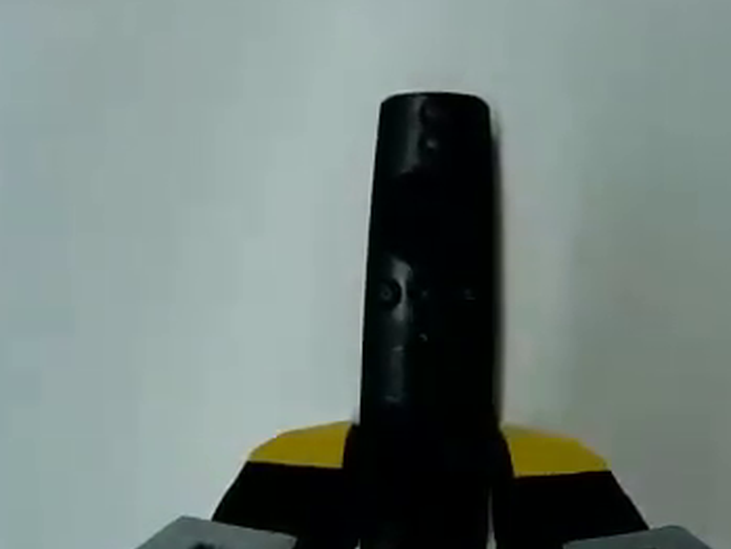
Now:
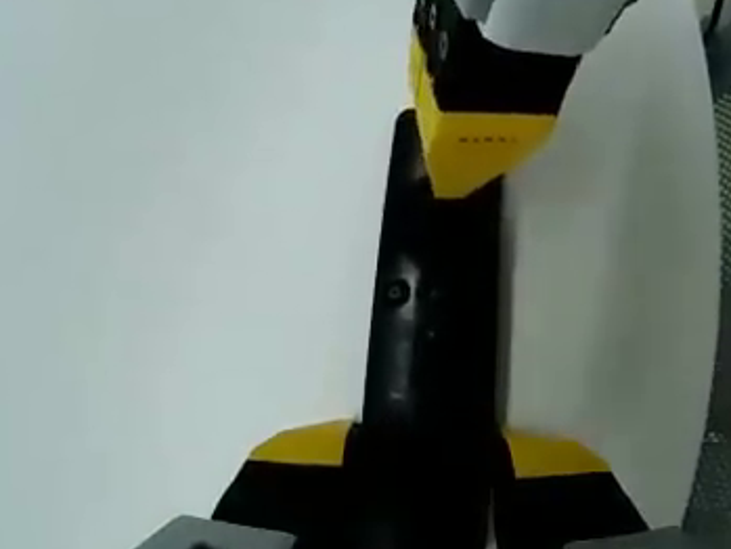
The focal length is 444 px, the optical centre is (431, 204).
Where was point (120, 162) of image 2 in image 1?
[215, 193]
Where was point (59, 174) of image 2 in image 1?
[126, 215]
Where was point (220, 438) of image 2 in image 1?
hidden
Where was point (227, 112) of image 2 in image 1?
[351, 122]
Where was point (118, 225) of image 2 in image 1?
[235, 272]
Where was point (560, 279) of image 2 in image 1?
[727, 271]
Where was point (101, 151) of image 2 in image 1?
[183, 182]
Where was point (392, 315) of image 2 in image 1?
moved
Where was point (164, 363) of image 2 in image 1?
hidden
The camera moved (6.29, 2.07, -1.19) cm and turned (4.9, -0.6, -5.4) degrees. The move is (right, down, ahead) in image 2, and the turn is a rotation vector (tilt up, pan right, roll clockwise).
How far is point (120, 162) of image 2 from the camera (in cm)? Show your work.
Match in image 1: (215, 193)
Lens distortion: too large to triangulate
Depth by eye ≈ 16.6 cm
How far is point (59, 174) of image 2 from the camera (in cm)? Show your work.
Match in image 1: (126, 215)
Lens distortion: too large to triangulate
Depth by eye ≈ 16.5 cm
